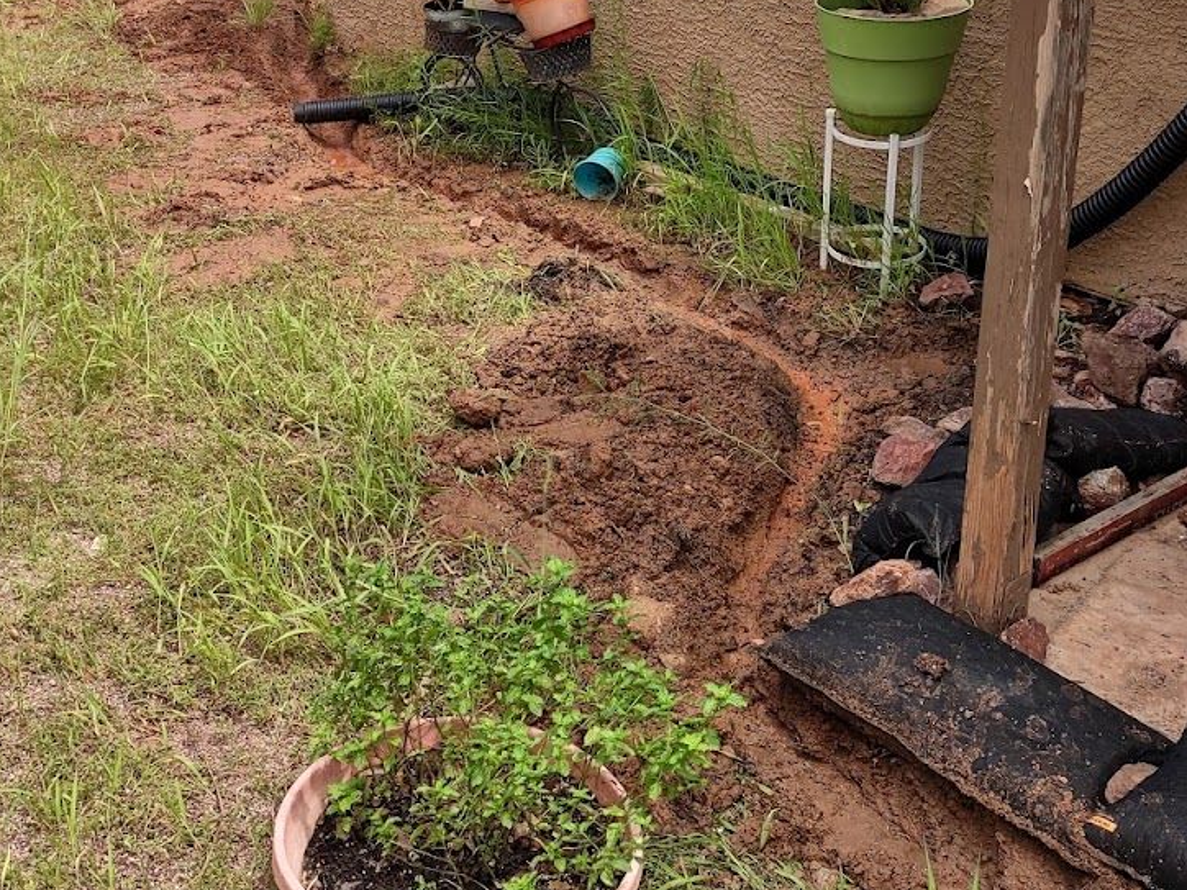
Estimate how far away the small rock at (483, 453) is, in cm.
345.7
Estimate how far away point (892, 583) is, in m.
2.889
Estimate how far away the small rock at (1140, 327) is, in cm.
391.4
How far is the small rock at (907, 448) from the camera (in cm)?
334.0
